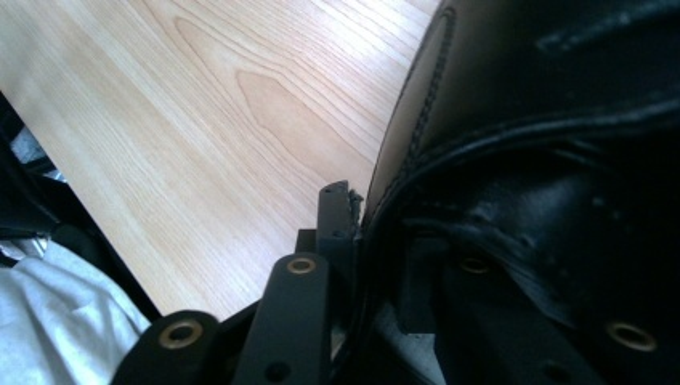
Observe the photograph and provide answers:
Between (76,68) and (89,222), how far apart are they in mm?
107

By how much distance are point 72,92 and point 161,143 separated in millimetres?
89

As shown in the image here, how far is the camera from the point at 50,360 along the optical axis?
178mm

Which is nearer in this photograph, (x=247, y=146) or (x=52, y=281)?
(x=247, y=146)

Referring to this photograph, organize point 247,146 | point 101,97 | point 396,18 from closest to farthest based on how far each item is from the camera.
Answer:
1. point 396,18
2. point 247,146
3. point 101,97

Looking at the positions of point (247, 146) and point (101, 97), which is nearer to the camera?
point (247, 146)

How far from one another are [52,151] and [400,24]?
238 mm

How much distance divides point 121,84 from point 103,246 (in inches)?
4.42

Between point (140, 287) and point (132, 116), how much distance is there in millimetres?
104

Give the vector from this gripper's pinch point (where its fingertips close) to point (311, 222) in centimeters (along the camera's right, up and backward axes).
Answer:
(-2.2, -0.8, -5.1)

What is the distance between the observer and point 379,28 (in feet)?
0.524

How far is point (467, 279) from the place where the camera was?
0.231 feet

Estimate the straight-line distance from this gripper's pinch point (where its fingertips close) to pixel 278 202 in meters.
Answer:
0.070

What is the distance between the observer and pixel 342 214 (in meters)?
0.090

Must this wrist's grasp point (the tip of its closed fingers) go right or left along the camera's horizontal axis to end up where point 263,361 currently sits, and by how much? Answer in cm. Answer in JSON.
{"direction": "left", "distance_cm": 2.0}

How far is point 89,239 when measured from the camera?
0.247 m

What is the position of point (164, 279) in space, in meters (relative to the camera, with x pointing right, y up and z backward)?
(-0.096, -0.048, -0.191)

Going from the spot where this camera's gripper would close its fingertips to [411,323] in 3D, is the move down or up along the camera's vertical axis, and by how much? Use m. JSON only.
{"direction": "down", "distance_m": 0.022}

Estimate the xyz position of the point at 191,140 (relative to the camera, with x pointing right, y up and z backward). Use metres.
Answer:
(-0.081, 0.029, -0.192)

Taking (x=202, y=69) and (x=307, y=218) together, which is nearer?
(x=307, y=218)

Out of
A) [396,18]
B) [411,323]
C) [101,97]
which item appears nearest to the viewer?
[411,323]

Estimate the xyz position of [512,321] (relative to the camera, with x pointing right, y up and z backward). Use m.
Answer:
(0.029, -0.022, -0.058)

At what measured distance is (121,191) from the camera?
20.7cm

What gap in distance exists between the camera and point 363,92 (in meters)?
0.160

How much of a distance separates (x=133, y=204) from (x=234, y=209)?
0.071 meters

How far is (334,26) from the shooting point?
16.7 cm

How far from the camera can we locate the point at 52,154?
232mm
